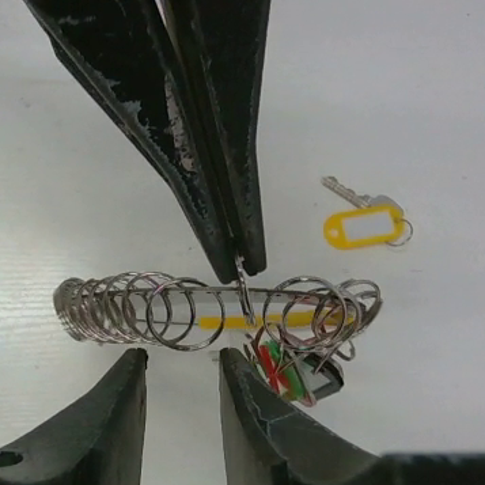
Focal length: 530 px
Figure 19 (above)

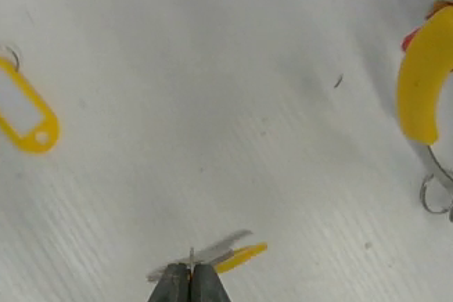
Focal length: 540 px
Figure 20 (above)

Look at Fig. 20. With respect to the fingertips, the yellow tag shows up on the left side of the frame.
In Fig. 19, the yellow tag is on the right.
